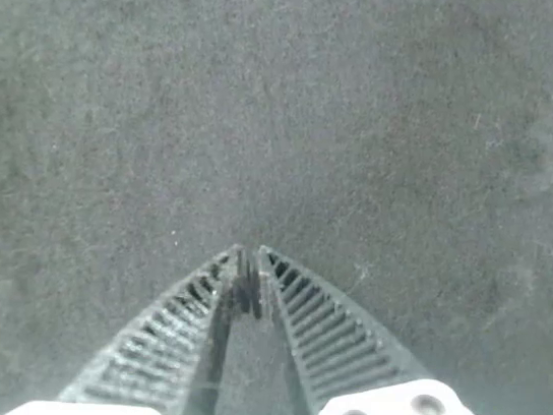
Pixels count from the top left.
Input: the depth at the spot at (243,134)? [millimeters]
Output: 141
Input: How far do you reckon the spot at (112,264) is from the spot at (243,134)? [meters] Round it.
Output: 0.05
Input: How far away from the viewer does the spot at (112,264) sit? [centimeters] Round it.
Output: 13
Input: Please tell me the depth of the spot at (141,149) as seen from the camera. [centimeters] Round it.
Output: 14
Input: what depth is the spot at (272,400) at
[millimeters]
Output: 138
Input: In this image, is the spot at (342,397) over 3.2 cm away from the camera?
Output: Yes
